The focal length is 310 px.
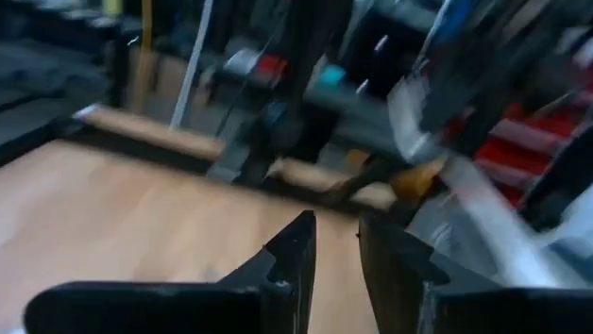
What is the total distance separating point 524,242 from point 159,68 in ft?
10.098

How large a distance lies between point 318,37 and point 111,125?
0.449m

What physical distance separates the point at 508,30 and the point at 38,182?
58.4cm

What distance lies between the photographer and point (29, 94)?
2284 millimetres

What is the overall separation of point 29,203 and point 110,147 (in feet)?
0.555

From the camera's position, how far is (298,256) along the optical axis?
69 mm

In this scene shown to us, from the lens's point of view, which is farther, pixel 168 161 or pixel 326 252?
pixel 168 161

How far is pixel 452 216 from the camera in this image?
1.107 feet

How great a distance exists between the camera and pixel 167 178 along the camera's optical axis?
546 millimetres

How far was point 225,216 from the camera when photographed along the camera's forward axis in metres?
0.509

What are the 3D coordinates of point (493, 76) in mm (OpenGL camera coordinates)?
(149, 68, -227)

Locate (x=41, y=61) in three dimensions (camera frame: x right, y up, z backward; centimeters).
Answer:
(-224.6, 92.5, -270.4)

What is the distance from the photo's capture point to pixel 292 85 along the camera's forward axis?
0.508 m

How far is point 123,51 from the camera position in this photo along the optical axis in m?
1.972

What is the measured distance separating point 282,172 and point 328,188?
0.343ft

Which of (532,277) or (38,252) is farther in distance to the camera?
(38,252)

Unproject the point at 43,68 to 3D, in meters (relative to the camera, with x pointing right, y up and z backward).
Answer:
(-2.155, 0.841, -2.622)

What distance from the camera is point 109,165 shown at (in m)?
0.527

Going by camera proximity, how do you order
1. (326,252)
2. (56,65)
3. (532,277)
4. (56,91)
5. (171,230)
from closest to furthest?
(532,277) → (171,230) → (326,252) → (56,91) → (56,65)

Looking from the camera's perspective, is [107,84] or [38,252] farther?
[107,84]

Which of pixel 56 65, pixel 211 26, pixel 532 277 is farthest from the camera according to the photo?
pixel 56 65

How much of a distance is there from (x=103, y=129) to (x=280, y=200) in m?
0.371

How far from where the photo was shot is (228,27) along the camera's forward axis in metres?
0.842
